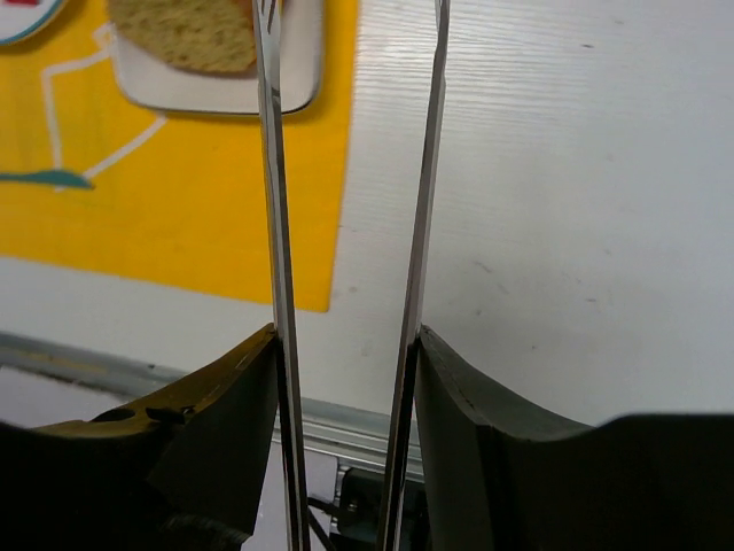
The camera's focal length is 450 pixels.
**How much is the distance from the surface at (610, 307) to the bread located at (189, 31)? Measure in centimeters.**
approximately 35.0cm

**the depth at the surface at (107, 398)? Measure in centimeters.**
approximately 44.1cm

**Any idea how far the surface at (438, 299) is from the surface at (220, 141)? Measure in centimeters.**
approximately 21.1cm

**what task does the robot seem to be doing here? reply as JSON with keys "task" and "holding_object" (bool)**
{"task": "handling food or tableware on a table, exact step unclear", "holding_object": false}

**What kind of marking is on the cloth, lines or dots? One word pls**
Lines

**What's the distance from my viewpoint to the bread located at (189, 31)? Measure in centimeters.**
approximately 29.0cm

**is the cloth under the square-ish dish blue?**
No, the cloth under that dish is yellow.

